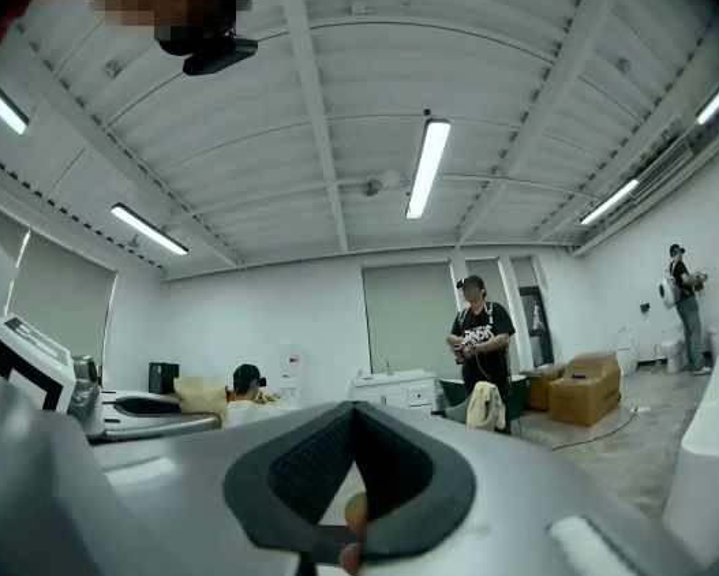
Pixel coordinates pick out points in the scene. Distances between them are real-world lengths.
From point (547,344) to point (250,266) it is 5.36 m.
Between point (235,361) and point (472,354), the distance is 3.12 m.
Seen from the camera, point (547,344) lies at a depth of 2.83 m.
The camera sees point (169,251) at a depth of 2.64 m.
The camera is separated from point (209,344) by 2.82 m.
The nearer to the camera, of point (472,354) and point (223,240), is point (472,354).
In terms of distance to the camera, between point (235,361) and point (250,266) the larger belongs to point (250,266).
